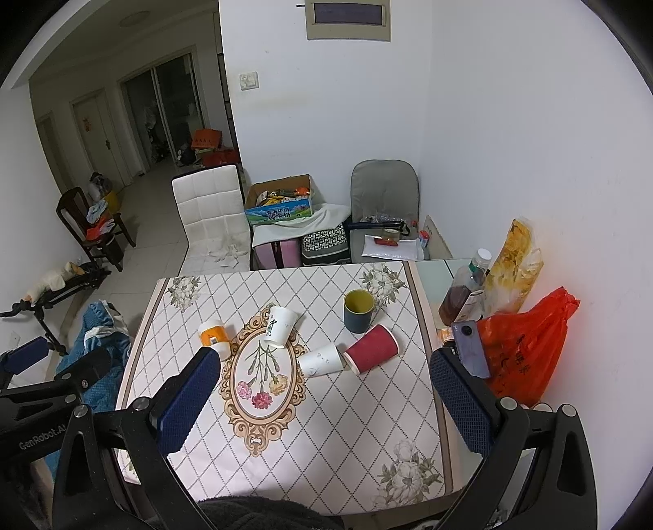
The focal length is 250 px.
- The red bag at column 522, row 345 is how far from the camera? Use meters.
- about 0.406 m
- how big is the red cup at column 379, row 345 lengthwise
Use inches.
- about 4.6 in
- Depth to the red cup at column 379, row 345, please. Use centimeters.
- about 53.0 cm
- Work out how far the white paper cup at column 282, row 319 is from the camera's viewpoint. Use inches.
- about 23.5 in
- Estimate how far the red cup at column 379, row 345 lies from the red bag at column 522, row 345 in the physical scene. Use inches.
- about 13.1 in
